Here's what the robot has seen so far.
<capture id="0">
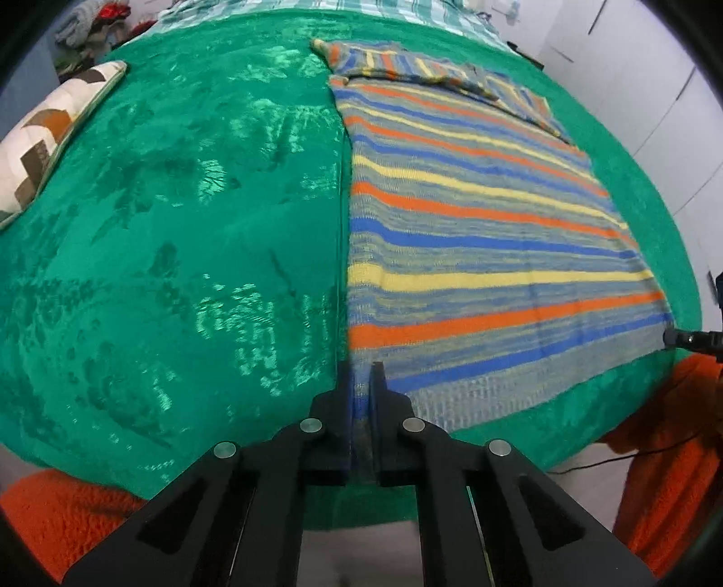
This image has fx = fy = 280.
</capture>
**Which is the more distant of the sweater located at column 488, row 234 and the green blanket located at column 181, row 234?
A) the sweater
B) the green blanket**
A

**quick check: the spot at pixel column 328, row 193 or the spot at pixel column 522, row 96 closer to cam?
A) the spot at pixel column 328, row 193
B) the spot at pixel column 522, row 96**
A

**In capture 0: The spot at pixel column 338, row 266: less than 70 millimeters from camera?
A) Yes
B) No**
B

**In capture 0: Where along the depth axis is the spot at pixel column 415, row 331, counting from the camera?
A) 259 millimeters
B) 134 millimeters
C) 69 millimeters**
B

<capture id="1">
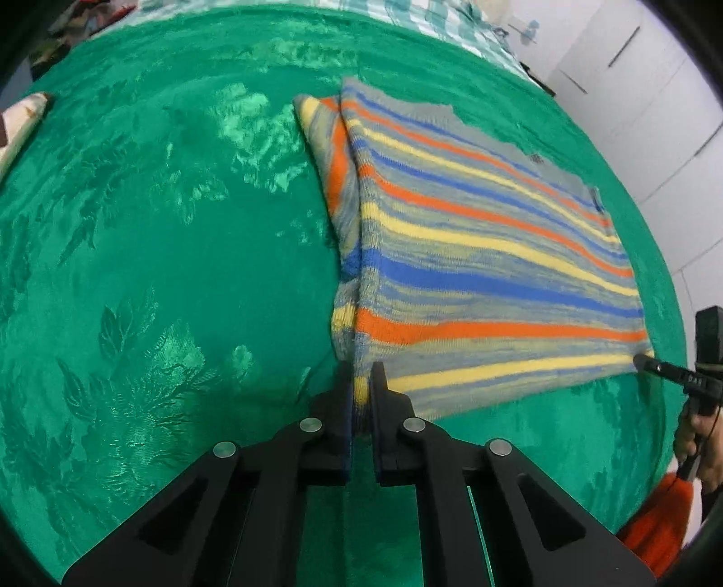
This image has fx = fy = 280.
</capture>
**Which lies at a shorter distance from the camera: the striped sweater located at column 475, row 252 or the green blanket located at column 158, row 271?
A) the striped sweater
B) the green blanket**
B

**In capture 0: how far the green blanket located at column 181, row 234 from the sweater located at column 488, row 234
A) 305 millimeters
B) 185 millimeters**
B

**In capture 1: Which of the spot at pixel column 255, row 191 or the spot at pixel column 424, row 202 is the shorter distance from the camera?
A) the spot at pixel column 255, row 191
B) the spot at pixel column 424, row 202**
A

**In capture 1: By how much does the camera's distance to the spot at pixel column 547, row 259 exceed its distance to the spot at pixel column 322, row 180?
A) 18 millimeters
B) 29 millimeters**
B

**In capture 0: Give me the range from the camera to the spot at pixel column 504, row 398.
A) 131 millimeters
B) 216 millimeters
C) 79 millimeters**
A

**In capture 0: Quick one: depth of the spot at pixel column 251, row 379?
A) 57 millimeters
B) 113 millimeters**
B

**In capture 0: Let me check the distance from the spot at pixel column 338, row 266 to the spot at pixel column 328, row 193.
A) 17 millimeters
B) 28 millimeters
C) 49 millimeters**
C

